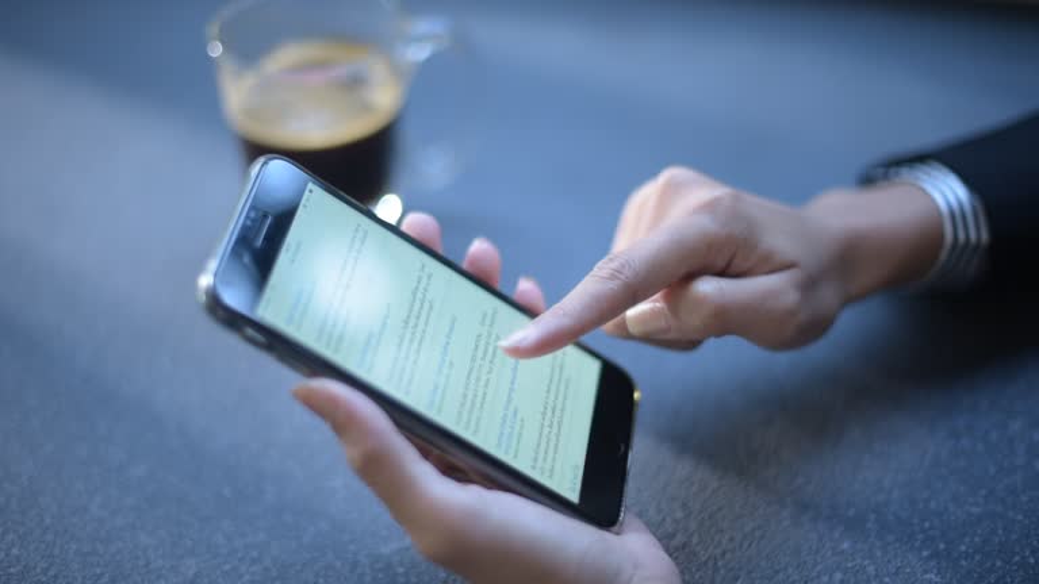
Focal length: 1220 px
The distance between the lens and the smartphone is thirty-five centimetres.
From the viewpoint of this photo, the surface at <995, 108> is fifty-two centimetres away.
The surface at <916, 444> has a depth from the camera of thirty-nine centimetres.
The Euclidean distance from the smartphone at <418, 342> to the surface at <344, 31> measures eighteen centimetres.
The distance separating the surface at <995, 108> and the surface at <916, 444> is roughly nineteen centimetres.
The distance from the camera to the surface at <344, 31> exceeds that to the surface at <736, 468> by nine centimetres.
